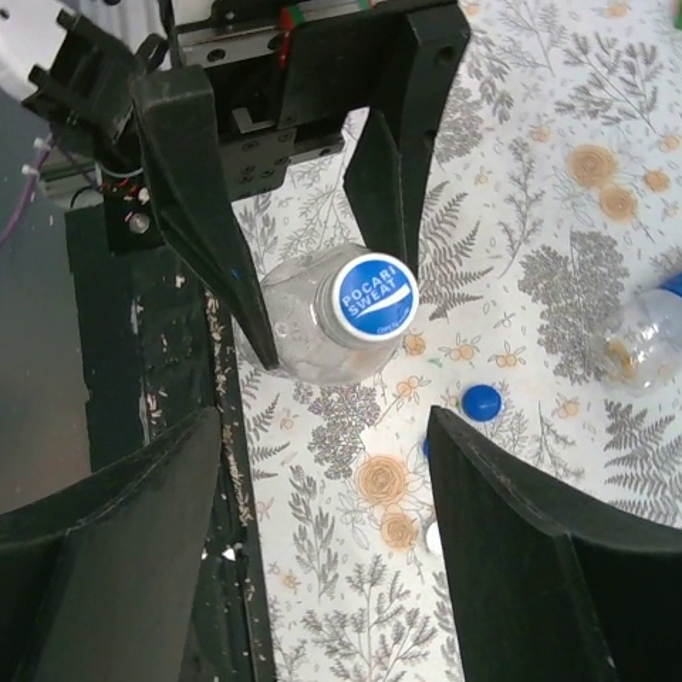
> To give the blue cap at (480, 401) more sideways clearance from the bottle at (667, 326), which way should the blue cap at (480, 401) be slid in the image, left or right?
left
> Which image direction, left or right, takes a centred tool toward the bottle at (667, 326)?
right
